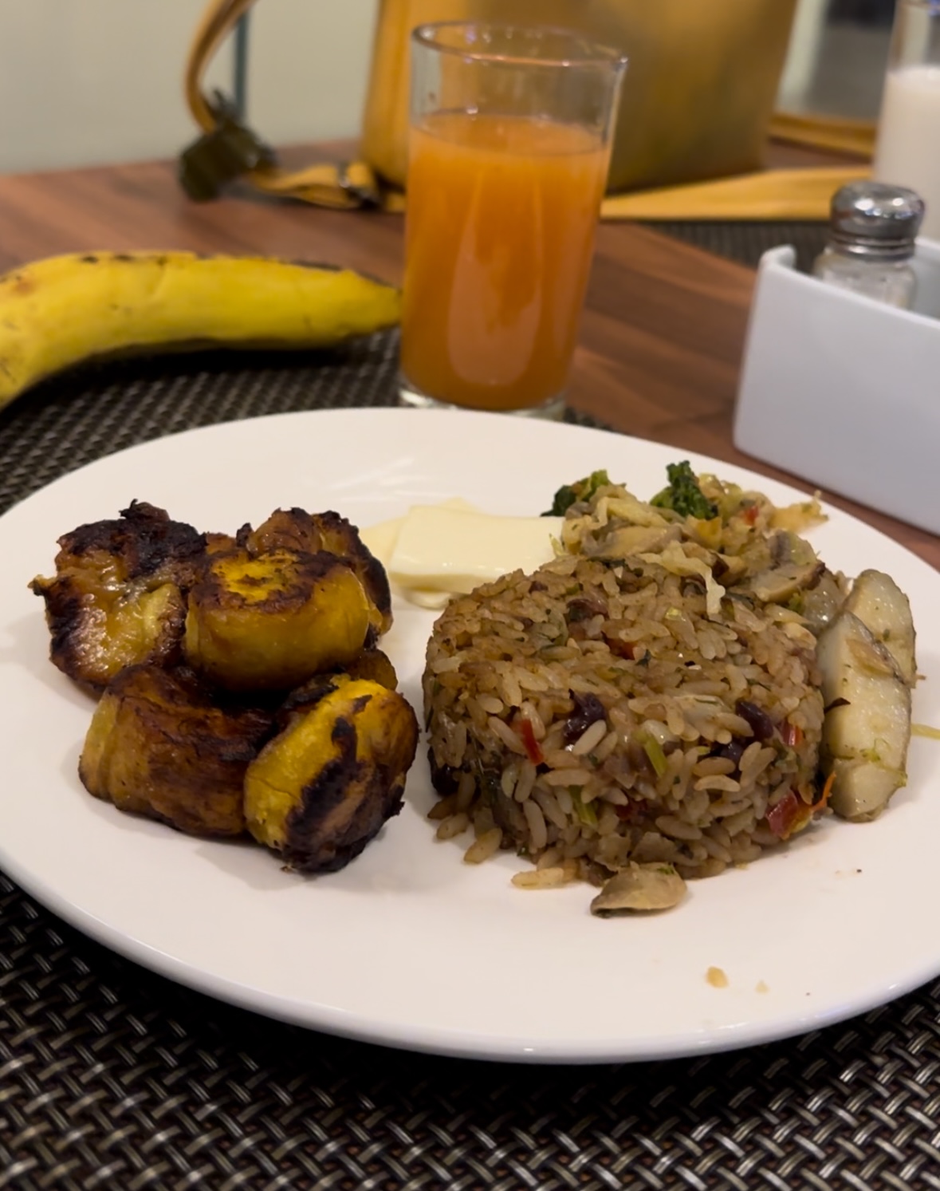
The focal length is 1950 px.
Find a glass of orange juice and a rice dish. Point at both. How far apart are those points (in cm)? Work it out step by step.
Glass of orange juice: pixel (500, 211), depth ≈ 64.5 cm
Rice dish: pixel (638, 691), depth ≈ 47.1 cm
Difference in the image plane ≈ 15.3 cm
Depth difference = 64.5 - 47.1 = 17.4 cm
Straight-line distance = √(difference in the image plane² + depth difference²) = √(15.3² + 17.4²) = 23.2 cm
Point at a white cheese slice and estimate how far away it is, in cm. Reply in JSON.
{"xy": [466, 547], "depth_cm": 55.7}
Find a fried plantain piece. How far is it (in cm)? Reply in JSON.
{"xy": [331, 777], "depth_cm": 42.1}
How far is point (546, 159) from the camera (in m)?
0.640
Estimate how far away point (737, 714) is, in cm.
46.8
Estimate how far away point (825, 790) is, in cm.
47.0
